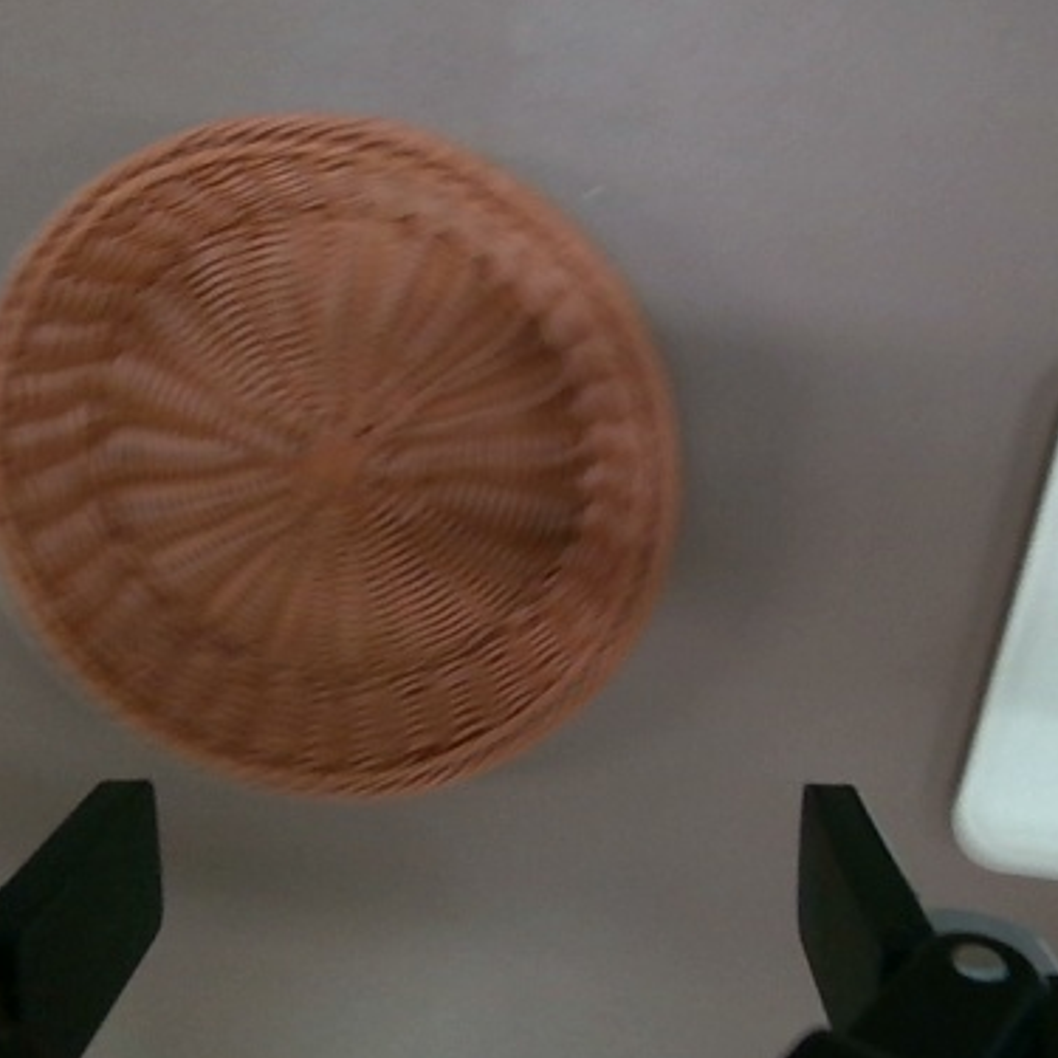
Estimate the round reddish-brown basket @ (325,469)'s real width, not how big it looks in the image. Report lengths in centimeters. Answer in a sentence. The round reddish-brown basket @ (325,469) measures 29.1cm across.
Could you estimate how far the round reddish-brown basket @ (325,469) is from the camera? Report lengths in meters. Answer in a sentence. The round reddish-brown basket @ (325,469) sits 0.496m from the camera.
